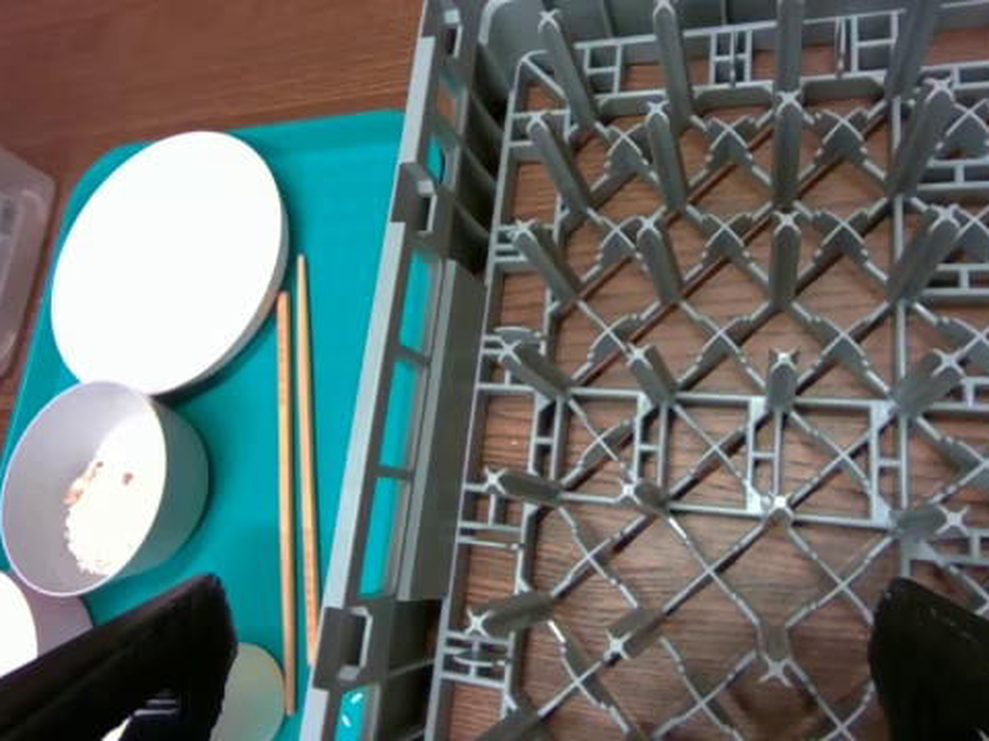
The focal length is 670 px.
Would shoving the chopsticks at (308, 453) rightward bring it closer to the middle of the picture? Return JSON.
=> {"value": "yes"}
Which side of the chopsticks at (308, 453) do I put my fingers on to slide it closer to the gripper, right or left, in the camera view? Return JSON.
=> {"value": "left"}
